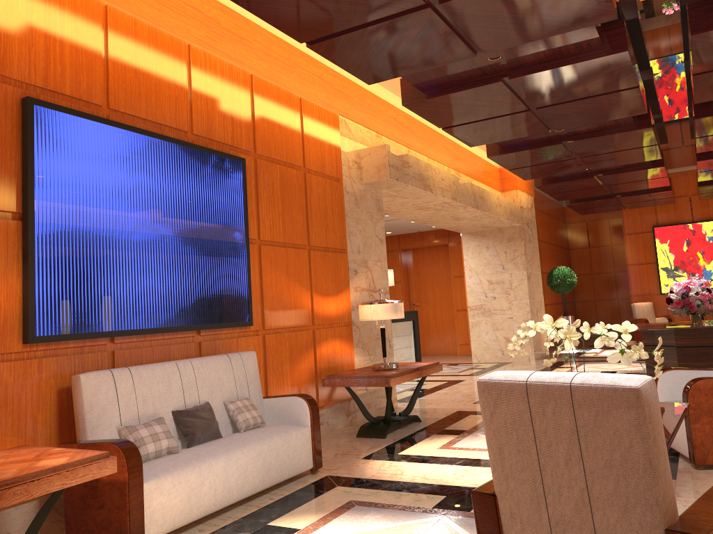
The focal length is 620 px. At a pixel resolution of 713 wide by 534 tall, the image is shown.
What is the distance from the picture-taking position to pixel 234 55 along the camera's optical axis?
5542mm

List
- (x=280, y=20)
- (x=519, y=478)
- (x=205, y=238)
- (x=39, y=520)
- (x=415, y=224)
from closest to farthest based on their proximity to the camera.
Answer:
(x=519, y=478) < (x=39, y=520) < (x=280, y=20) < (x=205, y=238) < (x=415, y=224)

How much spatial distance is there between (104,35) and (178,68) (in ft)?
2.20

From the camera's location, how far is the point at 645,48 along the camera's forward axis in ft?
24.8

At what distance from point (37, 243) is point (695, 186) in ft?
51.4

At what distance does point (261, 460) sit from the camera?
160 inches

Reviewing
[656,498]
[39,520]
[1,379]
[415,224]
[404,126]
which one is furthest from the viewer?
[415,224]

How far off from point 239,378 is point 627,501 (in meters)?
3.38

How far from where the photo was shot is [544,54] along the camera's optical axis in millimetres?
5547

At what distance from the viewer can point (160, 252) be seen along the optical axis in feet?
14.5

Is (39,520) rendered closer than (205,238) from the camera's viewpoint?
Yes

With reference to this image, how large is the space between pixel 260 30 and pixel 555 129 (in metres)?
3.87

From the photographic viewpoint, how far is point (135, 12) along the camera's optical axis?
180 inches

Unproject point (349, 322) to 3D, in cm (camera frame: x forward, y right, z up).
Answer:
(679, -7, -89)

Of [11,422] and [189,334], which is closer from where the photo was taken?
[11,422]

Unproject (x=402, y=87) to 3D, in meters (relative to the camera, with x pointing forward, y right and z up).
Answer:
(6.39, 0.48, 1.61)

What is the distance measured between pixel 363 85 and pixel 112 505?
5868 mm

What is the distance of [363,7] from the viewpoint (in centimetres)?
427

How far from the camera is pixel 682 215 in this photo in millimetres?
15425

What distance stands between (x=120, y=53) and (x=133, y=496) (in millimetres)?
2954

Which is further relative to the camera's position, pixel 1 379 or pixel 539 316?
pixel 539 316

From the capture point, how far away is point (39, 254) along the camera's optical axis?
3.60m

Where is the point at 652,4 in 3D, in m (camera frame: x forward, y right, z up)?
(6.42, 3.08, 2.48)
